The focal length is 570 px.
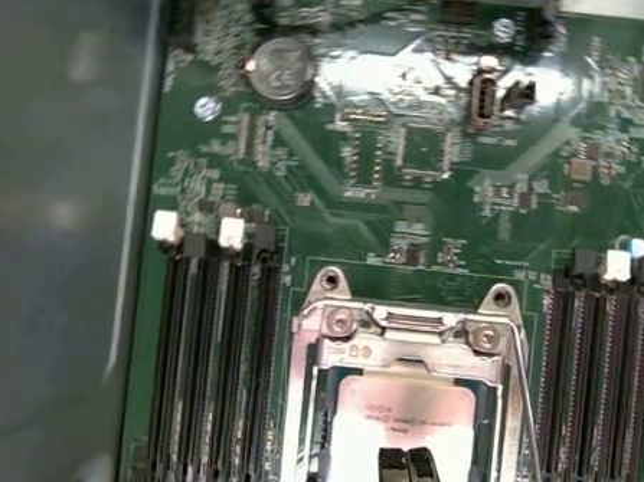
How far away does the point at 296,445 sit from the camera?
184 mm

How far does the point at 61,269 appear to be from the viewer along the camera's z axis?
152 mm

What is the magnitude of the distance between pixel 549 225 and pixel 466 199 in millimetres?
28

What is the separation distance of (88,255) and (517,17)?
0.152 metres

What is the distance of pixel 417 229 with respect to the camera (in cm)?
18.4

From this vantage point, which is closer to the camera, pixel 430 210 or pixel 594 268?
pixel 594 268

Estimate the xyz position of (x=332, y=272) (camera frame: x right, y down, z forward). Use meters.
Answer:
(0.003, 0.010, 0.186)

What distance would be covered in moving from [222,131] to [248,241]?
1.53 inches

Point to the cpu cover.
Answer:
(404, 334)

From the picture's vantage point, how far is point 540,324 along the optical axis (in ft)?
0.587

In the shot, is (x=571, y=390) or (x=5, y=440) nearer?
(x=5, y=440)

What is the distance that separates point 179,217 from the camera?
7.54 inches

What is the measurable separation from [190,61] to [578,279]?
14.2cm

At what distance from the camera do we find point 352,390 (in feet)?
0.581

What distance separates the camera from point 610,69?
179mm

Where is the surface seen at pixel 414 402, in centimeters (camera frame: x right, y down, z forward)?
(2.9, 5.0, 17.5)

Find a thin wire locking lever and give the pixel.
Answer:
[529, 417]

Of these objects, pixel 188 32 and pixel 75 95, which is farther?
pixel 188 32

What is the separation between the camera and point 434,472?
0.137m
